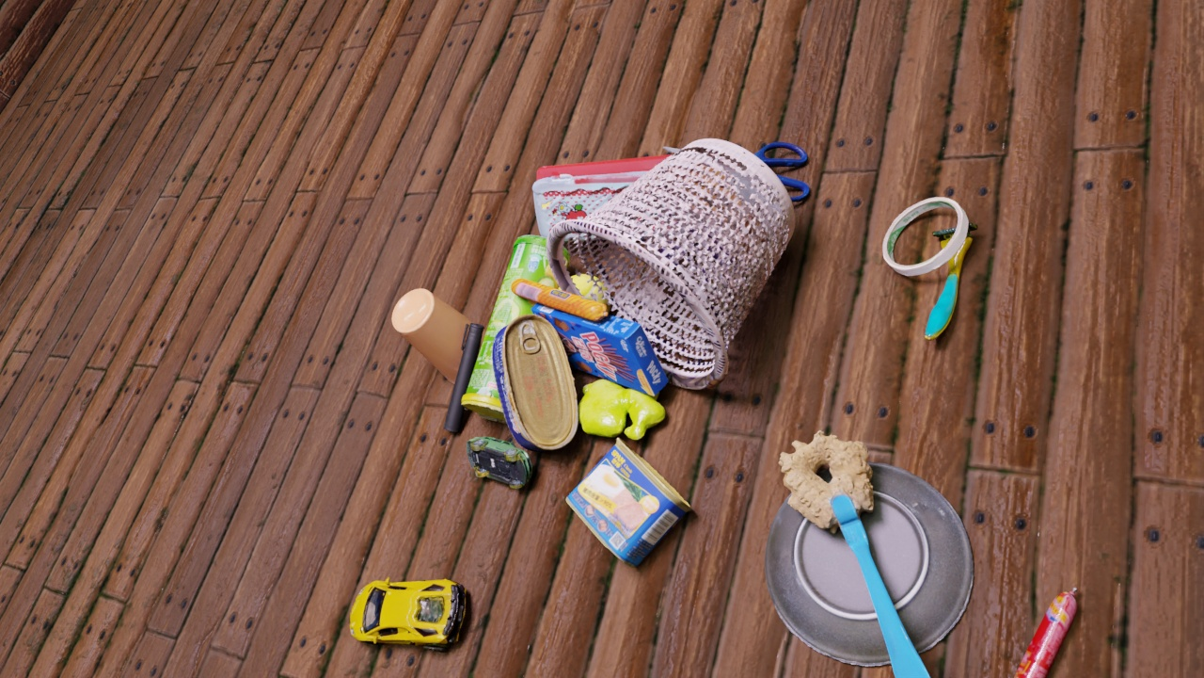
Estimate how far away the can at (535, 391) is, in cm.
94.0
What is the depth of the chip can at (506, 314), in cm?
101.1
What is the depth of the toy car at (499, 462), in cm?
95.7
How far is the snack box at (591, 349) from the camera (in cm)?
93.1
